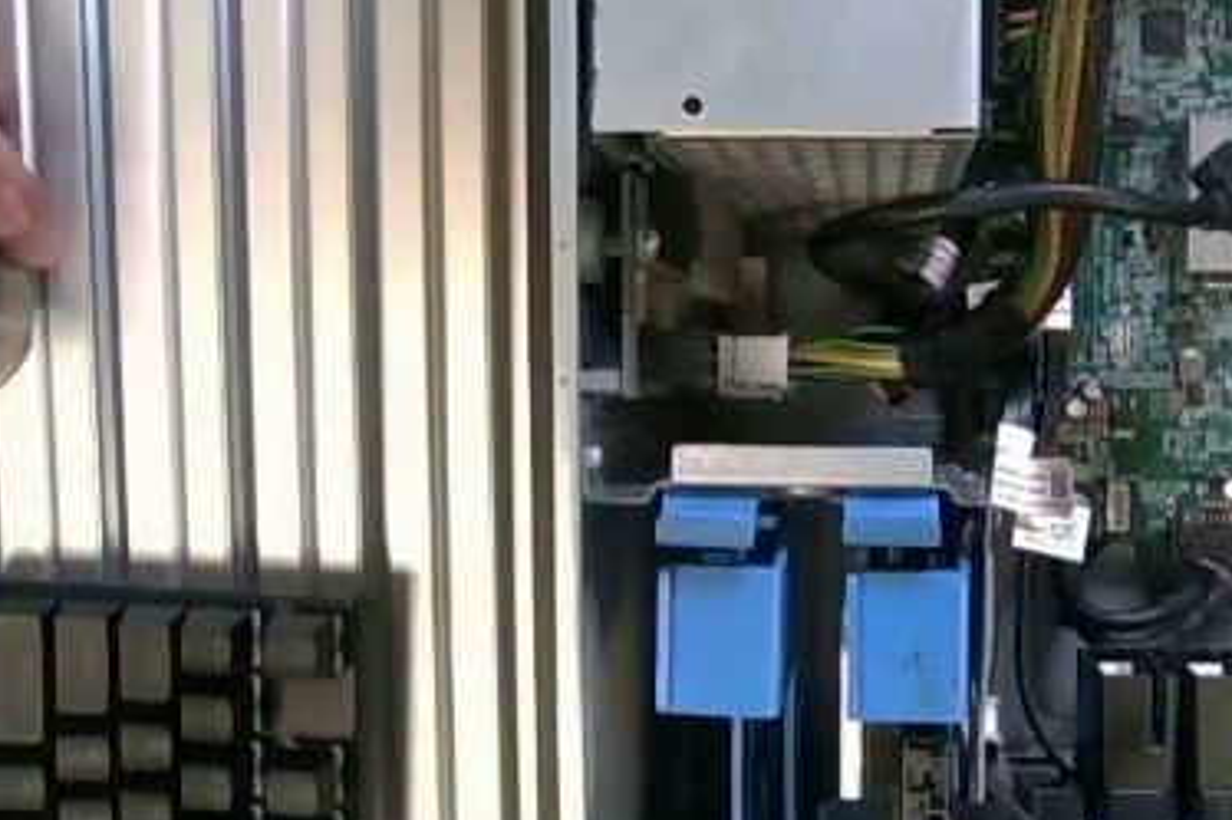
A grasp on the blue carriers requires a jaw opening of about 21 millimetres.
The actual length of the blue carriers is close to 39 millimetres.
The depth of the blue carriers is 222 millimetres.
